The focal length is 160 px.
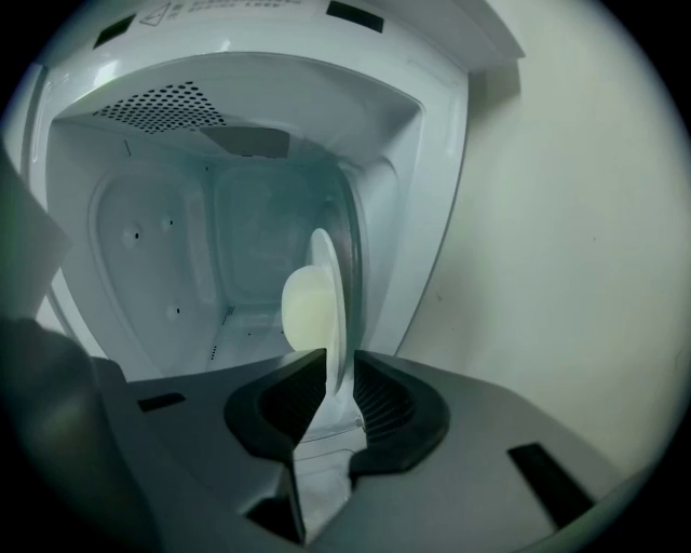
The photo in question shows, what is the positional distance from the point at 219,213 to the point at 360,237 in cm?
26.7

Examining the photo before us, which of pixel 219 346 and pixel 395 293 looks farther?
pixel 219 346

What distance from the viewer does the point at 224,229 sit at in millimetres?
245

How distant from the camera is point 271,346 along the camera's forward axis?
0.28m

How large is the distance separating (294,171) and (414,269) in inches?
10.03

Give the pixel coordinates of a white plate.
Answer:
[330, 304]

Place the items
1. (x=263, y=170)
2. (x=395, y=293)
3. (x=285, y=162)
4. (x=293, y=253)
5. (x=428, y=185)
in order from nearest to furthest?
1. (x=428, y=185)
2. (x=395, y=293)
3. (x=285, y=162)
4. (x=263, y=170)
5. (x=293, y=253)

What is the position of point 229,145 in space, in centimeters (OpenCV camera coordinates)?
(-11.9, -13.2, 12.0)

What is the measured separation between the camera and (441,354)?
4.11 inches

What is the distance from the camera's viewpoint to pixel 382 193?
0.08 m

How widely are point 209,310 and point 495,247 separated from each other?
0.37 m

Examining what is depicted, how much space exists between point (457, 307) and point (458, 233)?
4.8cm

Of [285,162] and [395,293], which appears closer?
[395,293]

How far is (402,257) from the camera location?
8.0cm

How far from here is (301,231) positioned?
0.995 feet

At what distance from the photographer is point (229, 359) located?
0.702ft

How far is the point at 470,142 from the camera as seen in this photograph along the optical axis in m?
0.07

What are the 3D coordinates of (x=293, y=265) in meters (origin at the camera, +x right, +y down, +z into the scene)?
(-0.110, -0.018, 0.334)
